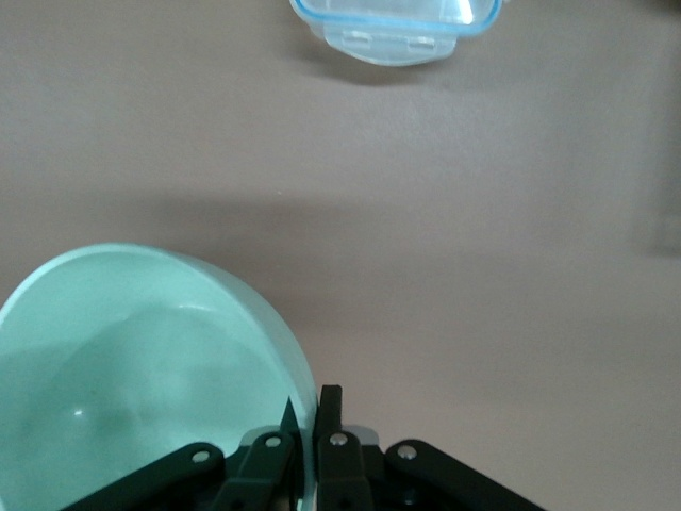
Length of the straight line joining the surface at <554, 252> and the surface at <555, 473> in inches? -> About 8.4 in
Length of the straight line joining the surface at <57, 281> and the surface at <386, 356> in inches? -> About 10.7 in
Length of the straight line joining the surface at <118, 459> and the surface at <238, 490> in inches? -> About 4.2 in
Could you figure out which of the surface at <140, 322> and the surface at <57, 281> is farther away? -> The surface at <140, 322>
